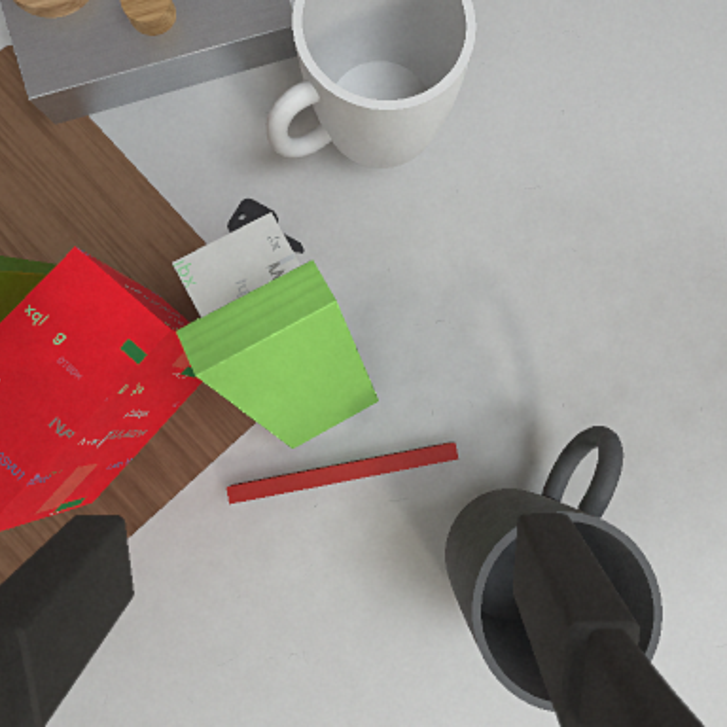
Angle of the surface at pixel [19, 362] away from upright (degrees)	90°
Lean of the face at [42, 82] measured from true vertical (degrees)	89°
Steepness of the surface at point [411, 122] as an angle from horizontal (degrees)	88°
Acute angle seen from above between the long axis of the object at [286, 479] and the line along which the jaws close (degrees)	11°
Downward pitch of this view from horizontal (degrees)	84°
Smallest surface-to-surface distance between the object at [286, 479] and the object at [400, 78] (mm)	152 mm
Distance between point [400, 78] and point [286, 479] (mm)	231 mm
